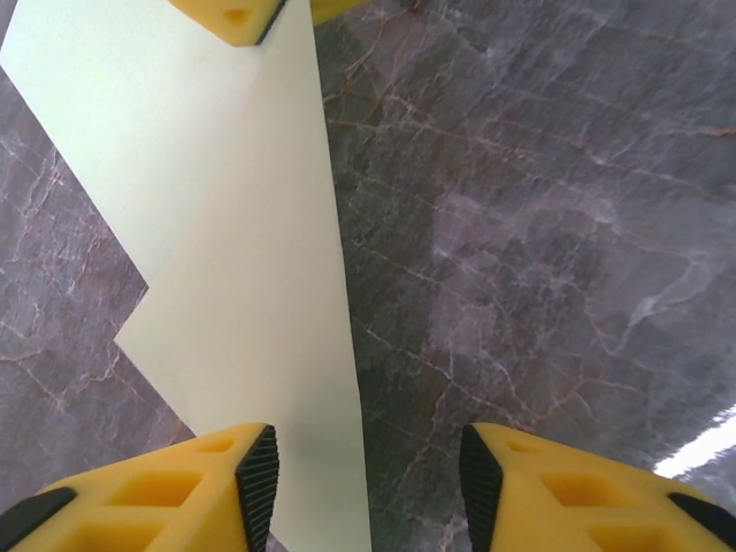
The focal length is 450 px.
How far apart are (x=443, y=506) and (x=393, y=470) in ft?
0.047

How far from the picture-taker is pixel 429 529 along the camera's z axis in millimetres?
110

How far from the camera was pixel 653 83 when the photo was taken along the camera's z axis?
9.5 centimetres

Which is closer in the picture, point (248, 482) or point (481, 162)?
point (248, 482)

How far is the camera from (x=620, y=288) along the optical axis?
0.097 meters

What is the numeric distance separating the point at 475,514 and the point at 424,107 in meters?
0.091

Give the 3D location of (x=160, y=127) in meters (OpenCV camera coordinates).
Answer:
(-0.061, -0.045, 0.136)

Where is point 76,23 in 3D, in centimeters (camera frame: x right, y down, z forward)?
(-9.5, -8.5, 14.9)

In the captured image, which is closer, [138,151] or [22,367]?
[138,151]

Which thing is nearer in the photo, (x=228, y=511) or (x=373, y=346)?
(x=228, y=511)

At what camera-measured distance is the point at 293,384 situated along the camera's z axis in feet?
0.397

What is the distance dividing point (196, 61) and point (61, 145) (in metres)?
0.064

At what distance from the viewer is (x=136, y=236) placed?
0.464 ft

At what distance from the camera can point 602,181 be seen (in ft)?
0.322

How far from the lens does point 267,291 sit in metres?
0.124

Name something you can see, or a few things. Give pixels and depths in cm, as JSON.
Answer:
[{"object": "sheet", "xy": [231, 289], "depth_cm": 12.8}]

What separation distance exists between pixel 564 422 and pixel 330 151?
87mm

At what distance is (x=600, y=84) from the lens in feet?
0.324
